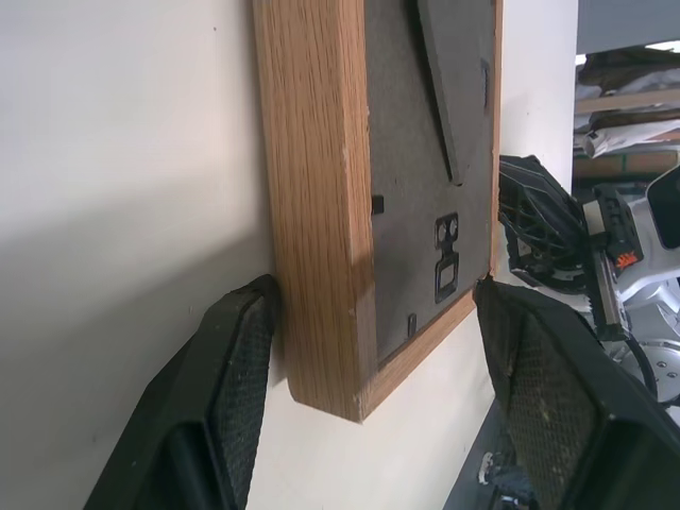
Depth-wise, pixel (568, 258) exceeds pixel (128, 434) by 6.3 inches.
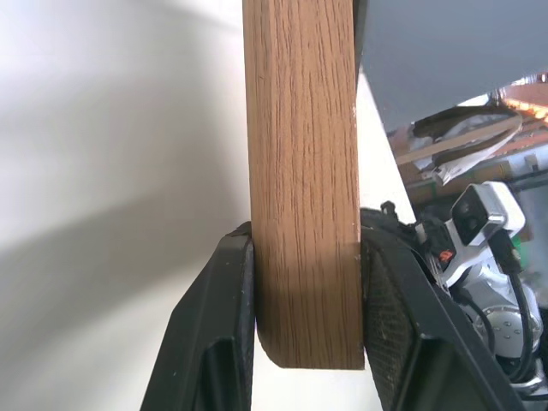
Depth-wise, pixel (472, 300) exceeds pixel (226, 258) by 8.9 inches.
